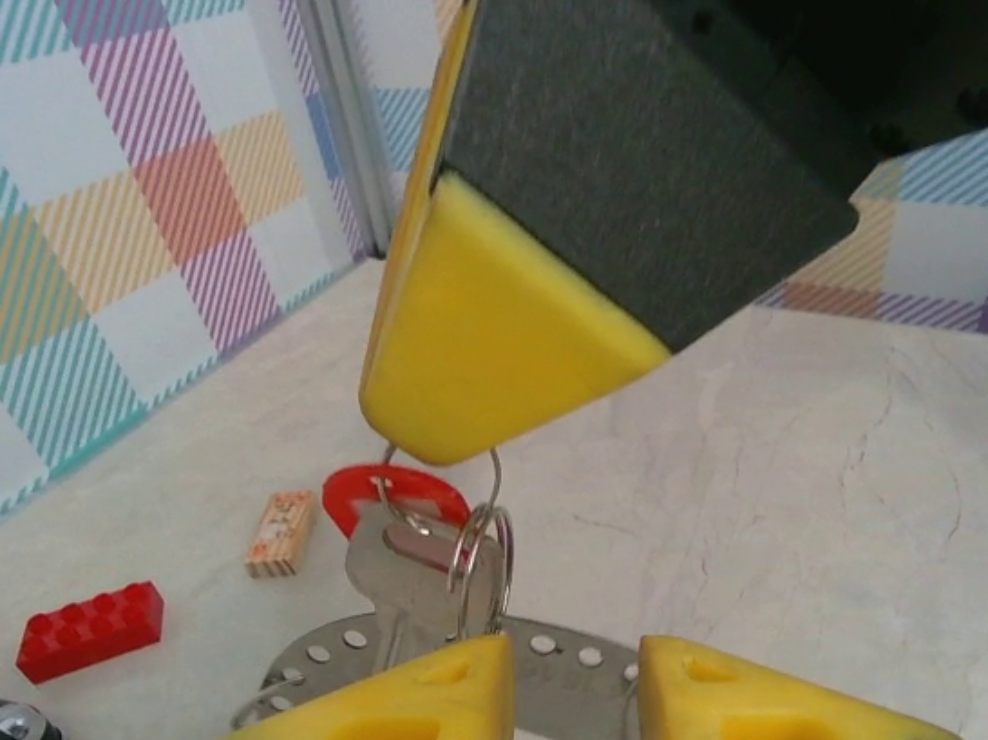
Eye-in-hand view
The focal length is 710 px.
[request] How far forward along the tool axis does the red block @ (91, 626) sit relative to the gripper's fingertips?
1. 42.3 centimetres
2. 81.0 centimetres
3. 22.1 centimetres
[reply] 3. 22.1 centimetres
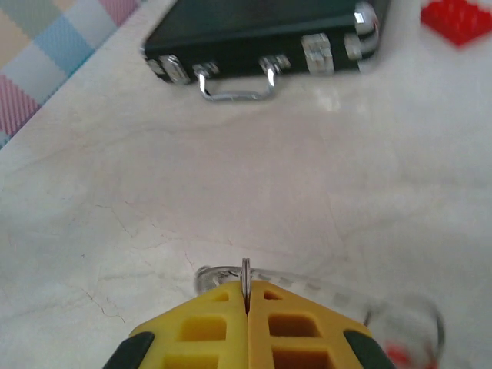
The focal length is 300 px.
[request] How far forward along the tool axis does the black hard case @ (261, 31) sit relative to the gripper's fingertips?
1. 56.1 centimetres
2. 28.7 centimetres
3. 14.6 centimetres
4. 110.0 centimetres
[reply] 2. 28.7 centimetres
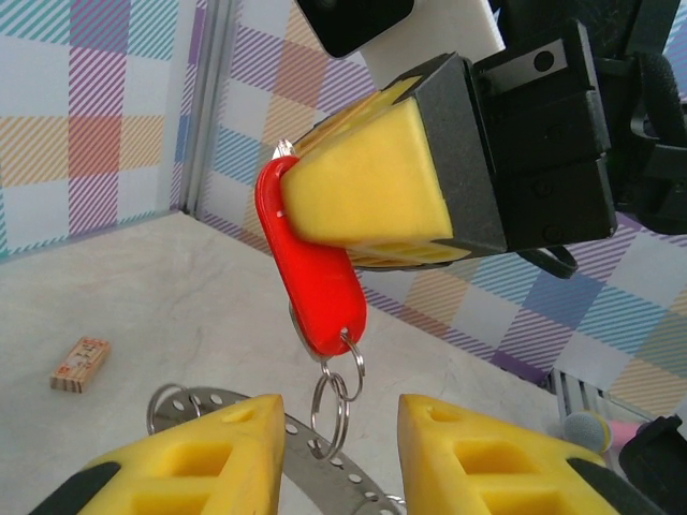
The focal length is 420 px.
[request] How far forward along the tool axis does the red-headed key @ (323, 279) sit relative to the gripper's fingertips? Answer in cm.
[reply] 1.7 centimetres.
